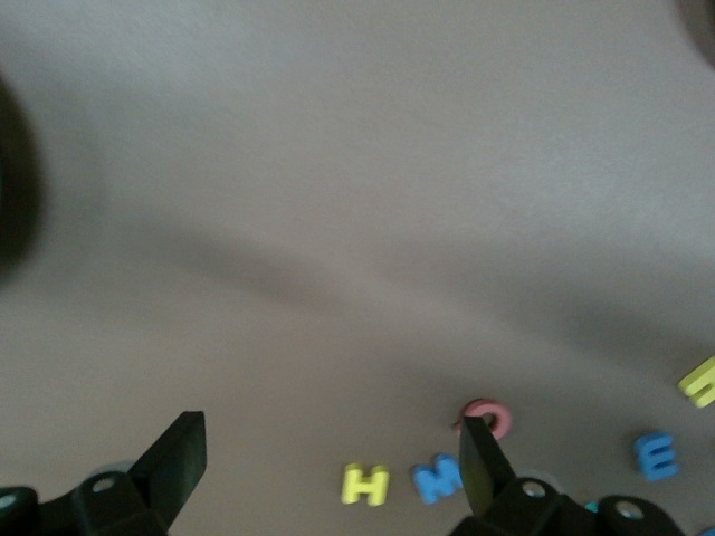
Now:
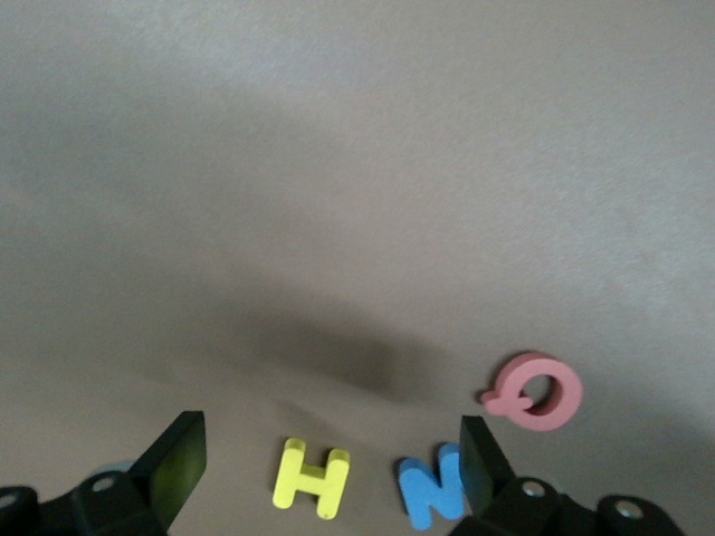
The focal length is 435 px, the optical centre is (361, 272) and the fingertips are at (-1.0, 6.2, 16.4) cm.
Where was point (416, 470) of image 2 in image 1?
[423, 471]
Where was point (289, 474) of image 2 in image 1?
[350, 484]
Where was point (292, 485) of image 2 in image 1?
[352, 489]
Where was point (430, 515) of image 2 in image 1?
[434, 495]
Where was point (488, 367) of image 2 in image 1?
[460, 406]
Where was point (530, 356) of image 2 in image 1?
[481, 402]
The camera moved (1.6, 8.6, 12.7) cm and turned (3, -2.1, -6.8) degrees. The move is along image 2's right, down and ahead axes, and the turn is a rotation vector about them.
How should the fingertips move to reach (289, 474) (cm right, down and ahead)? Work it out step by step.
Same point in image 1: (350, 484)
Lens distortion: small
With the camera's turn undone = (350, 484) rotated by (-3, 2.1, 6.8) degrees = (339, 511)
Disparity in x = 339 - 289 = 50 px
Pixels from centre = 339 - 361 = -22 px
Depth = (focal length × move right - pixels from centre × move ahead) / disparity = (435 × 1.6 - (-22) × 12.7) / 50 = (696 - (-279.4)) / 50 = 975.4 / 50 = 19.5 cm
Right of the camera = (x - centre x) × depth / focal length = (289 - 361) × 19.5 / 435 = -3.2 cm
Down from the camera = (y - centre y) × depth / focal length = (474 - 272) × 19.5 / 435 = 9.1 cm
Offset = (right, down, depth) - fingertips = (-3.2, 9.1, 19.5) - (-1.0, 6.2, 16.4) = (-2.2, 2.9, 3.1) cm
Between the fingers? no
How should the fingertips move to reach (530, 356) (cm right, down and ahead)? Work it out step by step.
Same point in image 1: (481, 402)
Lens distortion: small
With the camera's turn undone = (481, 402) rotated by (-3, 2.1, 6.8) degrees = (483, 443)
Disparity in y = 443 - 356 = 87 px
Pixels from centre = 443 - 272 = 171 px
Depth = (focal length × move down - pixels from centre × move ahead) / disparity = (435 × 8.6 - 171 × 12.7) / 87 = (3741 - 2171.7) / 87 = 1569.3 / 87 = 18.0 cm
Right of the camera = (x - centre x) × depth / focal length = (530 - 361) × 18.0 / 435 = 7.0 cm
Down from the camera = (y - centre y) × depth / focal length = (356 - 272) × 18.0 / 435 = 3.5 cm
Offset = (right, down, depth) - fingertips = (7.0, 3.5, 18.0) - (-1.0, 6.2, 16.4) = (8.0, -2.7, 1.6) cm
Between the fingers? no
